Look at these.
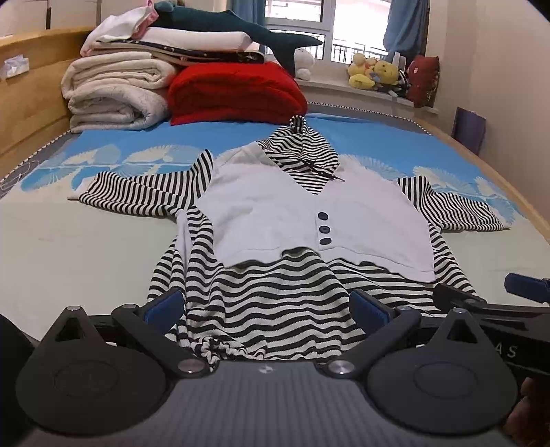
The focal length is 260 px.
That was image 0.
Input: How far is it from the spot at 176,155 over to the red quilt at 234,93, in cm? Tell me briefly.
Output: About 39.9 centimeters apart.
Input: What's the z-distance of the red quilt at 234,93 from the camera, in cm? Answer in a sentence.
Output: I'd say 90.3 centimeters.
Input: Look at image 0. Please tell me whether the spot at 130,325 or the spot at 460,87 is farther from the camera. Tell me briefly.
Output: The spot at 460,87, by depth.
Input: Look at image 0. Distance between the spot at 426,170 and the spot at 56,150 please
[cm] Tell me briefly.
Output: Around 144.6 centimeters.
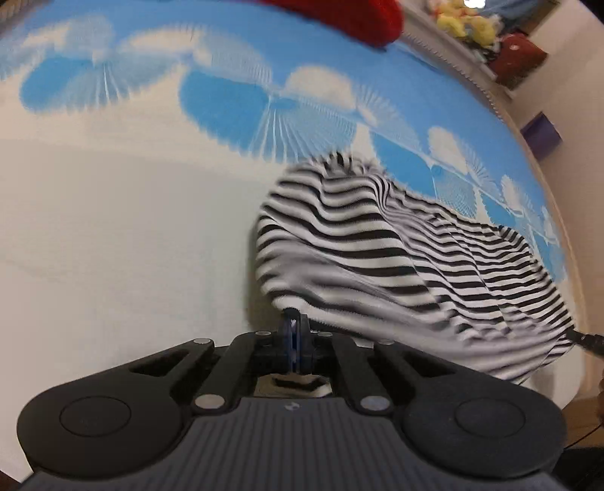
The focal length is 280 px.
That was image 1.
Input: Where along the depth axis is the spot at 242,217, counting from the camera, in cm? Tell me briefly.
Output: Somewhere near 27.2 centimeters.
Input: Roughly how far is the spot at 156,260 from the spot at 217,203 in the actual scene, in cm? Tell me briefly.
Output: Around 8.2 centimeters, point to point.
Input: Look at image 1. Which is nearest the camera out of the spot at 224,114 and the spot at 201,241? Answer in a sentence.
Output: The spot at 201,241 is closer to the camera.
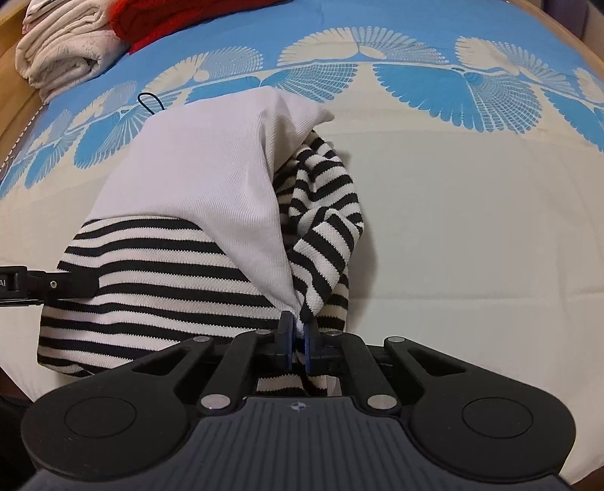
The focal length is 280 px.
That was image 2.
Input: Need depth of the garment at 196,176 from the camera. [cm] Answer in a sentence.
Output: It's 14.5 centimeters away.
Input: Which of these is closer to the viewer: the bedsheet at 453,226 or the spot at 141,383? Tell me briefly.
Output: The spot at 141,383, it seems.
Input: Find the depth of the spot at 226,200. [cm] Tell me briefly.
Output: Estimated at 13.5 centimeters.
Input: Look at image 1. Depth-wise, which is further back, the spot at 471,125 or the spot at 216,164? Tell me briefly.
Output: Looks like the spot at 471,125.
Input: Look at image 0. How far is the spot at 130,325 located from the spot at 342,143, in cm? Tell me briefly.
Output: Roughly 89.8 centimeters in a straight line.
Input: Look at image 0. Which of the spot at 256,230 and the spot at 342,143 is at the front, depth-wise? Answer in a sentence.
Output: That would be the spot at 256,230.
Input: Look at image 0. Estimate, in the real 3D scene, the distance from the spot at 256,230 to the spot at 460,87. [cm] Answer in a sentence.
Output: It comes to 177.6 centimeters.
